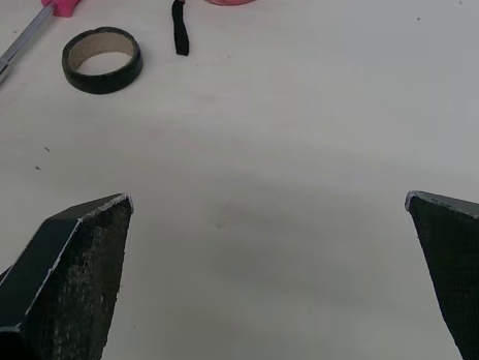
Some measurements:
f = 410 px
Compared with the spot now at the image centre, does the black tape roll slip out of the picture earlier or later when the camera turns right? earlier
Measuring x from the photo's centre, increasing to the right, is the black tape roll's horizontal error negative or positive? negative
